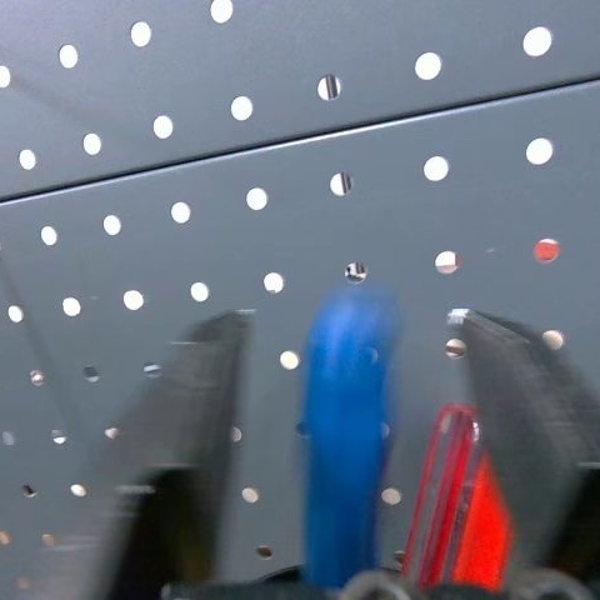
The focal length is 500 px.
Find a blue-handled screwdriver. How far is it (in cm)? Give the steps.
Pixel: (346, 436)
Opposite edges: (303, 436), (388, 441)
Size in pixels = √((388 − 303)² + (441 − 436)²) = 85 px
True size ≈ 1.7 cm
Depth = focal length × true size / size in pixels = 500 × 1.7 / 85 = 10.0 cm
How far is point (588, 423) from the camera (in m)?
0.067
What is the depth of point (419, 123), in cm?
13.2
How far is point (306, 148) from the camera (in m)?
0.142
